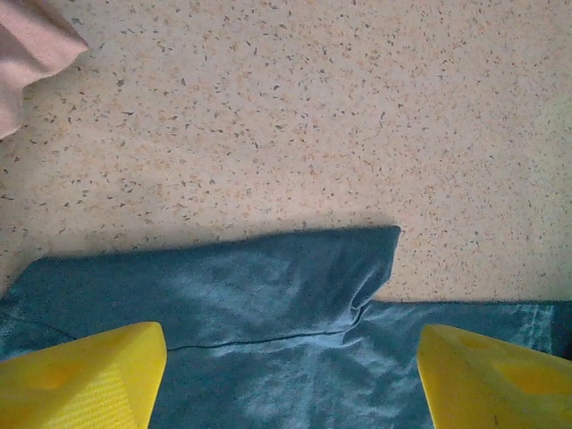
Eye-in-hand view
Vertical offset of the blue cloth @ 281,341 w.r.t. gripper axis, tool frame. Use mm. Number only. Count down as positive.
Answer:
+108
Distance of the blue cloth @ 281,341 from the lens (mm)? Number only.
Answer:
231
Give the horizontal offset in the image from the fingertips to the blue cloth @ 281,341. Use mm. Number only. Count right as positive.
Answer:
-6
